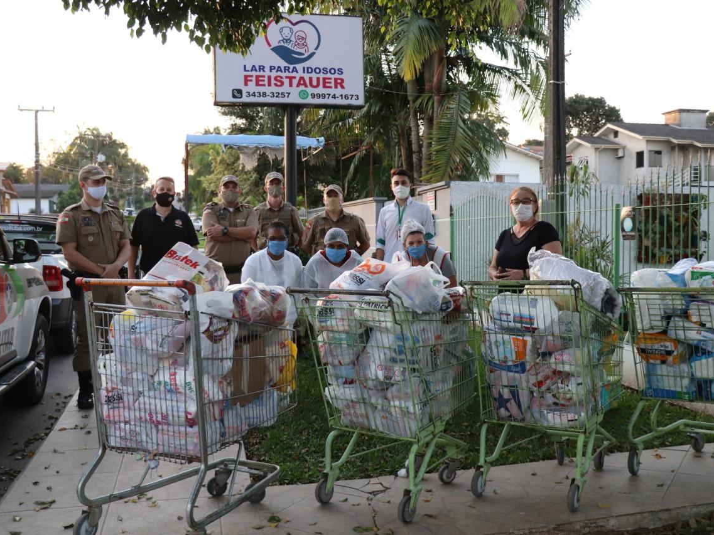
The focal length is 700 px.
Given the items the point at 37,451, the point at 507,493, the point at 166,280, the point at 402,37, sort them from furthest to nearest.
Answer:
1. the point at 402,37
2. the point at 37,451
3. the point at 507,493
4. the point at 166,280

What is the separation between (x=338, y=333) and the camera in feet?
12.5

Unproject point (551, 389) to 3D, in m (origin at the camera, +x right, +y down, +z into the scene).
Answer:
(1.07, 0.67, 3.86)

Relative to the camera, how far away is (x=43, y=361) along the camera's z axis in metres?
6.90

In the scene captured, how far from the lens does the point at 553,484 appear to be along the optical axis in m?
4.35

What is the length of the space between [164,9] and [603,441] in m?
4.63

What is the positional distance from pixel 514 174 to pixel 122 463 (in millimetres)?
49210

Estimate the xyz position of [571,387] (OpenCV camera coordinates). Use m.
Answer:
(1.18, 0.66, 3.83)

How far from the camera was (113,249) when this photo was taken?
6.48 meters

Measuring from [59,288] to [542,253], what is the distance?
6.12 meters

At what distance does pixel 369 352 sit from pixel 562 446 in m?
1.80

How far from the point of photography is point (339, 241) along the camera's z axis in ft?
20.9

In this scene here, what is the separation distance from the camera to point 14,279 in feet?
19.5

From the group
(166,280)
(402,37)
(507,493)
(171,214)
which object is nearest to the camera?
(166,280)

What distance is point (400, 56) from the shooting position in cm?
1798

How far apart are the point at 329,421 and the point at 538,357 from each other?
1.23 meters

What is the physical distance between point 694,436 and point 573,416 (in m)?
1.59

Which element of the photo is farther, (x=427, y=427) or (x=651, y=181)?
(x=651, y=181)

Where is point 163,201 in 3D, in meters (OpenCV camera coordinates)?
(-1.91, -0.65, 6.92)

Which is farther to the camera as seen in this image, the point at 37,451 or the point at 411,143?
the point at 411,143

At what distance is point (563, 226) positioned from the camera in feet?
27.3

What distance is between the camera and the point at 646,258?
8.31 m

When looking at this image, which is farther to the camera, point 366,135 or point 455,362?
point 366,135
